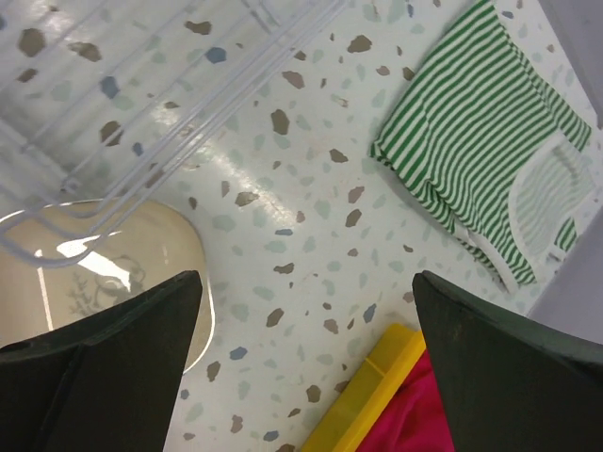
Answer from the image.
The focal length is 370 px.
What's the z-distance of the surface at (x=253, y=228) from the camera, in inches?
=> 12.7
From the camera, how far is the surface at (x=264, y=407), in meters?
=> 0.358
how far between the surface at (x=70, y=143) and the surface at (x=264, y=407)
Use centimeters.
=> 28.2
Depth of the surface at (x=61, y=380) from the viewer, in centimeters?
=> 6.7
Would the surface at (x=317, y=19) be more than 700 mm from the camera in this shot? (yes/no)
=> No.
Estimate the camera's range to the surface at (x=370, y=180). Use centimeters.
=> 35.8
